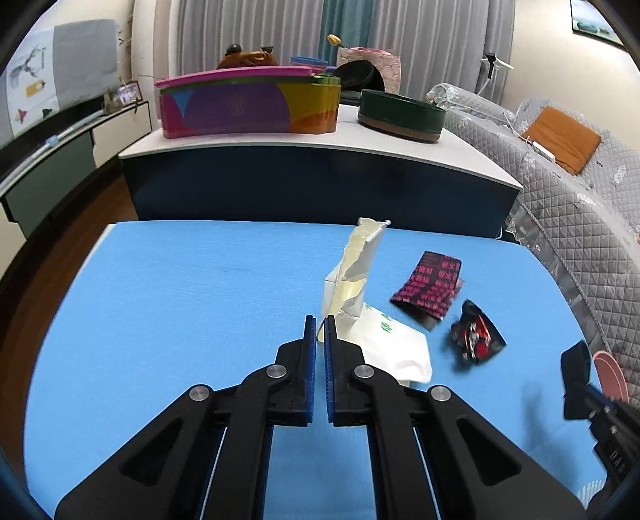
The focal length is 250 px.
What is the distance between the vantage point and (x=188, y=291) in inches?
8.43

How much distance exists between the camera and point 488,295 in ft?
0.797

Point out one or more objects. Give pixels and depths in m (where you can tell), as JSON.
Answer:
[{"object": "low cabinet", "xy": [321, 176], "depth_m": 0.276}, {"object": "colourful box", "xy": [248, 103], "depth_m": 0.241}, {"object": "cream paper wrapper", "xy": [353, 280], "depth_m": 0.140}, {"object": "dark green round tin", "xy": [401, 116], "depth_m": 0.298}, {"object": "pink bin", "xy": [612, 375]}]

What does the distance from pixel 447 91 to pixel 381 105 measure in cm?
146.5

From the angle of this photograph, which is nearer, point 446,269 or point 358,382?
point 358,382

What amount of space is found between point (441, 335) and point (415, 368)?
0.220ft

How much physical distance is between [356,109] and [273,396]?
1.816 ft

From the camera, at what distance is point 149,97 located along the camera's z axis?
3.553 feet

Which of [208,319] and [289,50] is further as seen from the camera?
[289,50]

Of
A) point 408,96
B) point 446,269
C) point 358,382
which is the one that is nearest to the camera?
point 358,382

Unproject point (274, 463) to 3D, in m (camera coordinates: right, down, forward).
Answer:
(-0.030, 0.135, 0.121)

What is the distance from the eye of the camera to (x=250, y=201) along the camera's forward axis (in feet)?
0.968

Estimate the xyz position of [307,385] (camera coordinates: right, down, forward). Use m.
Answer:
(-0.004, 0.041, 0.074)

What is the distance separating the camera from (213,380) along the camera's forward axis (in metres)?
0.159

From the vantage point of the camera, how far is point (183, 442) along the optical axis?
0.043 meters

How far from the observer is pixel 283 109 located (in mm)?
250

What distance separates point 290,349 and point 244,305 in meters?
0.131

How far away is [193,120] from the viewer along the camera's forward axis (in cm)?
25.0
